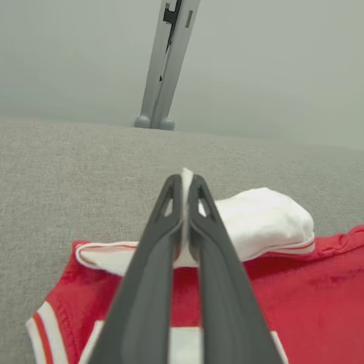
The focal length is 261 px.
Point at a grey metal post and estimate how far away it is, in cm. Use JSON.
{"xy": [167, 54], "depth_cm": 61.0}
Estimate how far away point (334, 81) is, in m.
0.789
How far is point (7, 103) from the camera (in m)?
0.577
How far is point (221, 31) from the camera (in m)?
0.606
